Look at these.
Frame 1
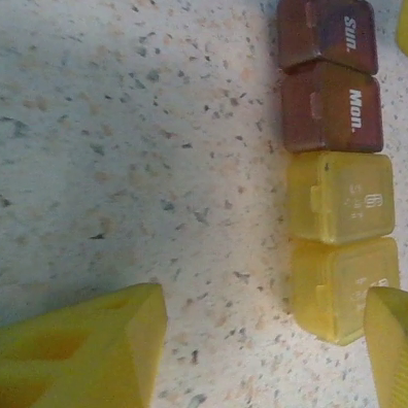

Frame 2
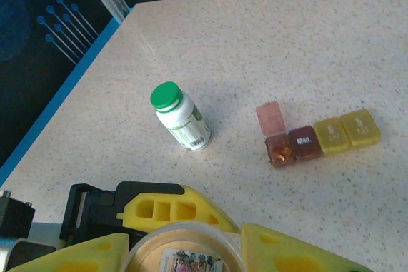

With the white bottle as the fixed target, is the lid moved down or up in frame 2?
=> Up.
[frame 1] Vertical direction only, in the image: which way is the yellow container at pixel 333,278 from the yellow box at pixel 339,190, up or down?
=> Down.
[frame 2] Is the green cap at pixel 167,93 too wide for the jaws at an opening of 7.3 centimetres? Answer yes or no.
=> No.
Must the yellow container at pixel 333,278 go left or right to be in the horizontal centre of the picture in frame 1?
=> Left.
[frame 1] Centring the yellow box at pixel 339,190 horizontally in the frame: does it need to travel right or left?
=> Left.
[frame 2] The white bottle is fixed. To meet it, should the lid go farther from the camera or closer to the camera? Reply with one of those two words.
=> Farther.
